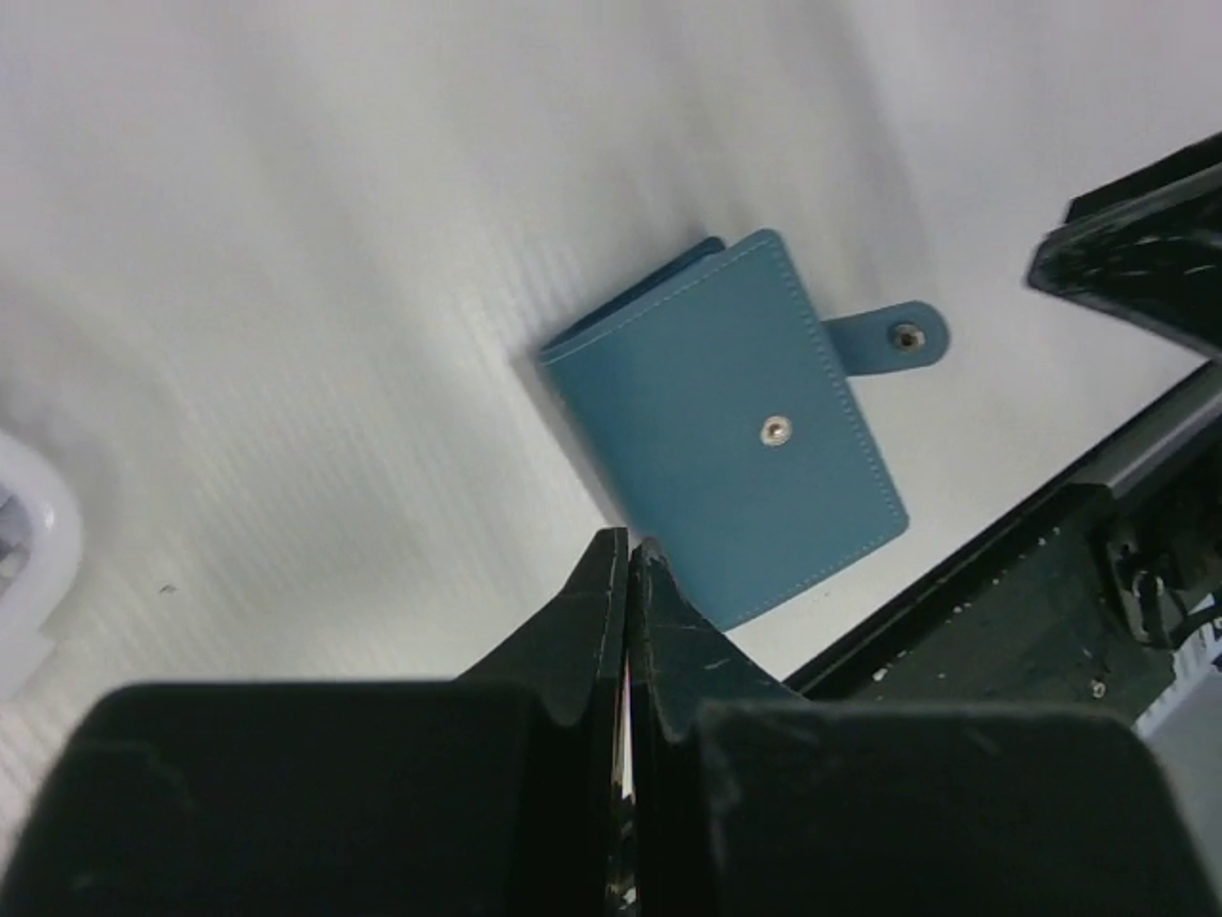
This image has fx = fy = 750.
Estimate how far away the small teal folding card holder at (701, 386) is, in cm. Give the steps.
Physical size ≈ 10.8 cm
Opposite edges: (618, 500), (930, 308)
Size in the image = √((930 − 618)² + (500 − 308)²) = 366 px
Depth = focal length × physical size / size in the image = 750 × 10.8 / 366 = 22.1 cm
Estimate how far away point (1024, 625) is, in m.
0.319
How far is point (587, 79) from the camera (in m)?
0.221
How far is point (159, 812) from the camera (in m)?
0.031
